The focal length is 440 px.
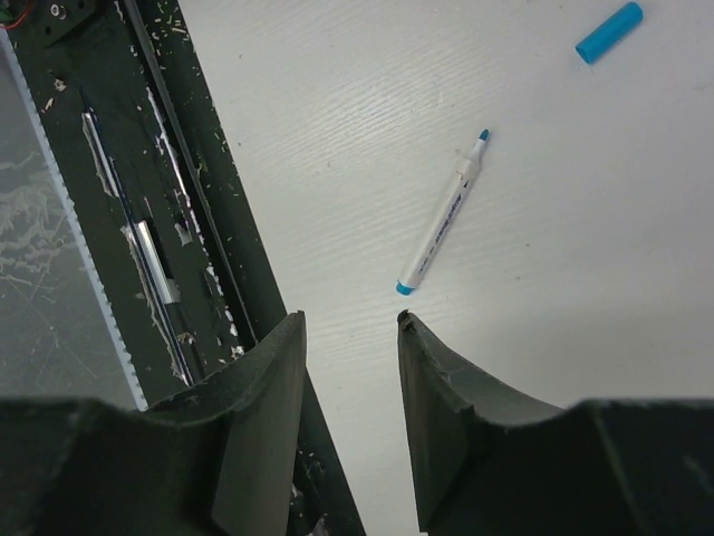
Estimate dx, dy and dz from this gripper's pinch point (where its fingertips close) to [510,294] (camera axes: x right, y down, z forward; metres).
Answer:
(0.096, -0.002, 0.117)

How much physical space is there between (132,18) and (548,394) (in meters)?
0.401

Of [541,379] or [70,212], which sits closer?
[541,379]

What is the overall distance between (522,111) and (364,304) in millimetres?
154

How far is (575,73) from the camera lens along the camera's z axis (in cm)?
23.7

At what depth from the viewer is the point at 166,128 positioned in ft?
1.093

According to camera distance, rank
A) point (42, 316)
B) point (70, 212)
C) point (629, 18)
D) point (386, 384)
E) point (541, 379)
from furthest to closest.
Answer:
point (42, 316), point (70, 212), point (386, 384), point (541, 379), point (629, 18)

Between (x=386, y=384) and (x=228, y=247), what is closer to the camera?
(x=386, y=384)

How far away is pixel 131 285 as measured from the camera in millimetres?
360

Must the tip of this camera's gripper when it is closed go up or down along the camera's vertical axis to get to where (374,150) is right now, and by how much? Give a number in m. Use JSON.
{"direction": "up", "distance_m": 0.094}

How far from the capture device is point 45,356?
40.9 centimetres

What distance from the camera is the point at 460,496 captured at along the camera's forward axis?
0.222 feet

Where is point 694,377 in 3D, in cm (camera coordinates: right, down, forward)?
(18.8, 6.1, 24.1)

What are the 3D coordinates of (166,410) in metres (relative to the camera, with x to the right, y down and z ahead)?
(-0.030, 0.022, 0.068)

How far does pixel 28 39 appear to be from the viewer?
352 mm

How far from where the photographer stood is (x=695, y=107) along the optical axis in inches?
8.74

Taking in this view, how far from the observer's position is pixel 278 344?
0.361 ft

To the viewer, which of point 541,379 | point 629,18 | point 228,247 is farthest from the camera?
point 228,247

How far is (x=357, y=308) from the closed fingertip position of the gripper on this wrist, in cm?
15.2

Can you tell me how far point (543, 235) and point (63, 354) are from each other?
1.383 feet

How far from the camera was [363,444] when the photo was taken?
317 mm

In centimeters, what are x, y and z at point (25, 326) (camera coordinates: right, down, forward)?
(-31.7, 5.5, 41.2)

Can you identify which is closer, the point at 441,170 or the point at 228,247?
the point at 441,170

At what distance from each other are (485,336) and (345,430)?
126 mm

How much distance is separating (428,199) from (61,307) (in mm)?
344

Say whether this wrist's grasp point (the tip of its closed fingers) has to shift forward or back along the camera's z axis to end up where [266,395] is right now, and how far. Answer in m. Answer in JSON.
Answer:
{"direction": "back", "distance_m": 0.068}
